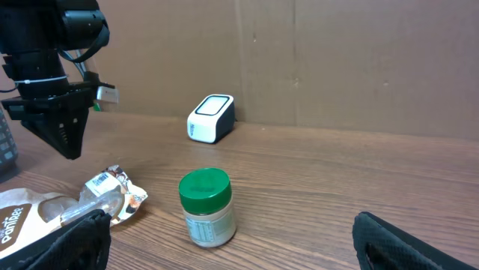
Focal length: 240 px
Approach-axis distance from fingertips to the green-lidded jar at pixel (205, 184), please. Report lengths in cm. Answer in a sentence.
The gripper's remaining advance to be level with the green-lidded jar at pixel (205, 184) is 17.9 centimeters.
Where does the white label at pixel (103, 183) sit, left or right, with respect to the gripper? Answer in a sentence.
In the photo, the white label at pixel (103, 183) is found to the left of the gripper.
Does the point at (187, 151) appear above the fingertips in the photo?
Yes.
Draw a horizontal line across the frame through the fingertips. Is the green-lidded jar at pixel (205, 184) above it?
Yes.
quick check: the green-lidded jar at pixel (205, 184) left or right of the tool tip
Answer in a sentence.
Measured against the claw, the green-lidded jar at pixel (205, 184) lies left.
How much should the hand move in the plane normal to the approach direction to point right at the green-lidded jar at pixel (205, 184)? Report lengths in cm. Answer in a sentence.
Aligning the claw with the green-lidded jar at pixel (205, 184) in the gripper's own frame takes 4.1 centimeters to the left and 11.3 centimeters down.
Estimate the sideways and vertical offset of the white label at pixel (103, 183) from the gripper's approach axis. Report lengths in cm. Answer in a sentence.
The in-plane displacement from the gripper axis to the white label at pixel (103, 183) amounts to 22.1 centimeters to the left and 16.7 centimeters down.
